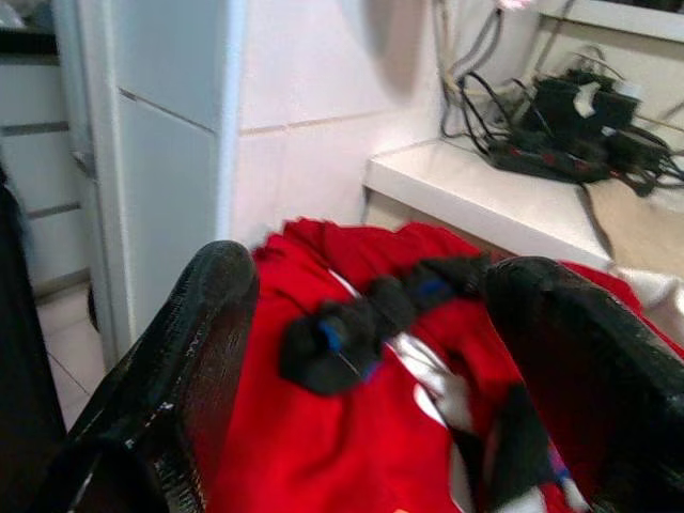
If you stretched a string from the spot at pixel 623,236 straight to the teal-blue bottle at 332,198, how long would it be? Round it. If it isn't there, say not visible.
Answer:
not visible
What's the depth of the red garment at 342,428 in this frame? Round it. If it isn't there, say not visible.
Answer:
Around 9 inches.
